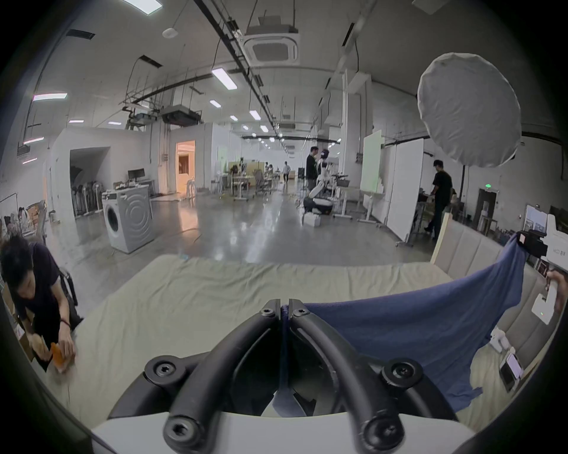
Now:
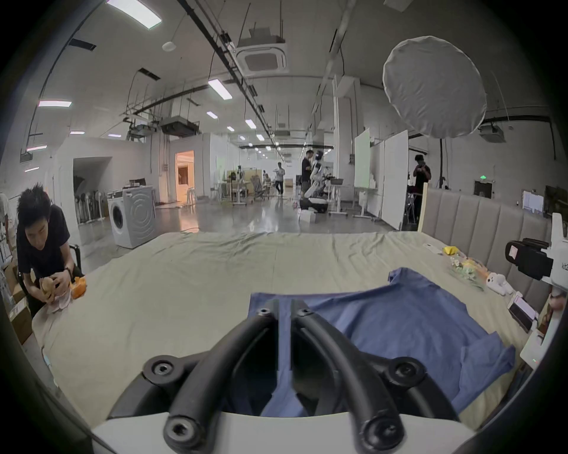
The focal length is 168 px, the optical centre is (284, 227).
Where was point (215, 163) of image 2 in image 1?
[217, 154]
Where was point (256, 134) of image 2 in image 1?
[260, 125]
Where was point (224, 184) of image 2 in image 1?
[226, 176]
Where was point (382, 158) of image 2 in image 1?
[393, 163]
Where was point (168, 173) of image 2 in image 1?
[168, 163]
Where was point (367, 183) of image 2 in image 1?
[375, 188]
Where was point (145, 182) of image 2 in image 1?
[144, 173]
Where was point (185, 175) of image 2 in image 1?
[185, 164]
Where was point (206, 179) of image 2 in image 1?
[207, 171]
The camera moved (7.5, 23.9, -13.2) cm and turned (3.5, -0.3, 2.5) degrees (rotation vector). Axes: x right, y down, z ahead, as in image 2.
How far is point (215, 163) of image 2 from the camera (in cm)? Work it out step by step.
Same point in image 1: (217, 154)
Lens distortion: too large to triangulate
Depth ~ 665.2 cm
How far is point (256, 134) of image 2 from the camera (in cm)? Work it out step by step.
Same point in image 1: (260, 125)
Lens distortion: too large to triangulate
Depth ~ 721.6 cm
